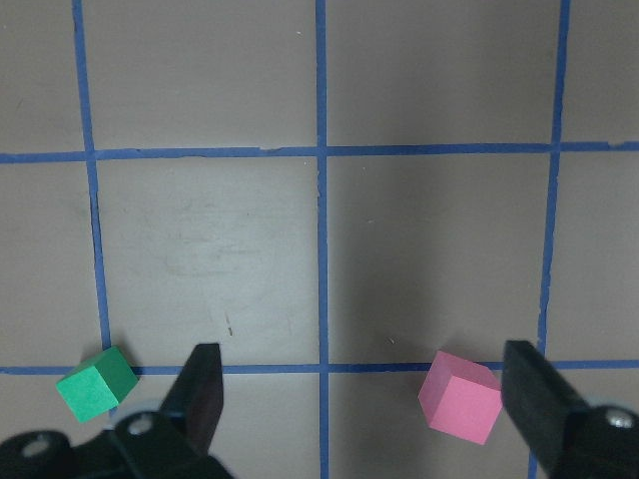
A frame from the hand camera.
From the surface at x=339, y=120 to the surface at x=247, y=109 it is 92 mm.
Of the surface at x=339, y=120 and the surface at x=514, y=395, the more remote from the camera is the surface at x=339, y=120.
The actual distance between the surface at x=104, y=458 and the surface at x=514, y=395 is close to 107 mm.
